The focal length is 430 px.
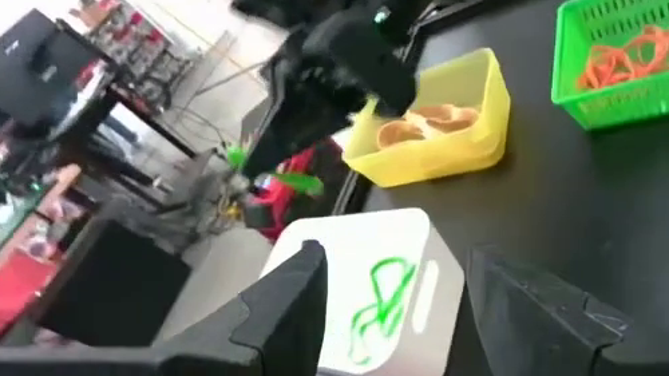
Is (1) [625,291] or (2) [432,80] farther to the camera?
(2) [432,80]

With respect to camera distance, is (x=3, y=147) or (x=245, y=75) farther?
(x=245, y=75)

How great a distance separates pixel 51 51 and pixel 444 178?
10.149ft

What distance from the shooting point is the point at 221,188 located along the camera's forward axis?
3.118 m

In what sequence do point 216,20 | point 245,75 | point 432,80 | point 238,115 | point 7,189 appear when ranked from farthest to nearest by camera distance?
point 216,20
point 245,75
point 238,115
point 7,189
point 432,80

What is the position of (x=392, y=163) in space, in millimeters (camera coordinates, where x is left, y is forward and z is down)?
(-67, 496, -28)

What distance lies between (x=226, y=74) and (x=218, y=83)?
12.7cm

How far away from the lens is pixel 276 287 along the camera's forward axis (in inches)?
3.11

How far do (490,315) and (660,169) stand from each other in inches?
13.18

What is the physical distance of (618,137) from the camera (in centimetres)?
37.2

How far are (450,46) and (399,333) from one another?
49.1cm

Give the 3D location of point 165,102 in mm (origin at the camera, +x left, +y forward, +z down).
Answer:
(1357, 3552, -690)

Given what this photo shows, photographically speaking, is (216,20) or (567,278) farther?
(216,20)

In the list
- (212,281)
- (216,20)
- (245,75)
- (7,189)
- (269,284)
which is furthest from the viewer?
(216,20)

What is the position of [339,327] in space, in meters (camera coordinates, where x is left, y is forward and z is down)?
(-0.005, 0.445, 0.142)

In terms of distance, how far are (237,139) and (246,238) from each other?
1.280m

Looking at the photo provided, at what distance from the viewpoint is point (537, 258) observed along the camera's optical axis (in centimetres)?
35.7

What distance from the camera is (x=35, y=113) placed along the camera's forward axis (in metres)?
2.685

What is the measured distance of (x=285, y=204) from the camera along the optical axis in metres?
1.764

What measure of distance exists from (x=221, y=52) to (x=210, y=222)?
2322 millimetres

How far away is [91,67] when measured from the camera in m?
2.894

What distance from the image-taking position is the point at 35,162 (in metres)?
2.657

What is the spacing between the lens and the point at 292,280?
0.082 metres
